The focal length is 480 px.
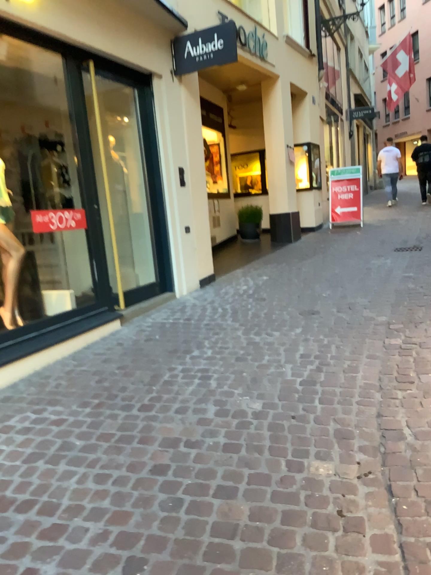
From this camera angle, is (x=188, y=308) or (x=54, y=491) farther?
(x=188, y=308)

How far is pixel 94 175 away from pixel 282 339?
2.11m

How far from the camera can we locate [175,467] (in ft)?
6.97

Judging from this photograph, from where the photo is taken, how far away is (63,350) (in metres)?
3.58

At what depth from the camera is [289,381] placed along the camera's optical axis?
2.88 m

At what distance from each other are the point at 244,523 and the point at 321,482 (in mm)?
382

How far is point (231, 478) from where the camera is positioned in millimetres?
2016

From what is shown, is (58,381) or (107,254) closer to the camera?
(58,381)

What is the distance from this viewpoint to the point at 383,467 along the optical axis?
201 cm

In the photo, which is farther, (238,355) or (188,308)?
(188,308)

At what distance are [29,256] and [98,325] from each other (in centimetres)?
82

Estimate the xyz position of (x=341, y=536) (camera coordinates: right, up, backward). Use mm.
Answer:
(435, -877, -1643)

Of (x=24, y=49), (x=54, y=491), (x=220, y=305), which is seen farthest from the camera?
(x=220, y=305)

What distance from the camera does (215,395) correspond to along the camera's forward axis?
2781mm

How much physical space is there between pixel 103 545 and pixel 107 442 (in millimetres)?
733

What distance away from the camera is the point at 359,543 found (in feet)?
5.27

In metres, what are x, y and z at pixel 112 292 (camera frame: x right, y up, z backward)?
(-0.91, -0.10, -4.25)

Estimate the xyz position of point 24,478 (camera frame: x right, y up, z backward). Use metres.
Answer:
(-0.84, -0.87, -2.11)

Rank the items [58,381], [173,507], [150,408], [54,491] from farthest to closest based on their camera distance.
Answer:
[58,381] > [150,408] > [54,491] > [173,507]

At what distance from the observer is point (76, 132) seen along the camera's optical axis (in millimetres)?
4113

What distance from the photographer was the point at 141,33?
459cm

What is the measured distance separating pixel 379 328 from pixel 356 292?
1.12 meters

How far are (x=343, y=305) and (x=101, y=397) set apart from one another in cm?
239
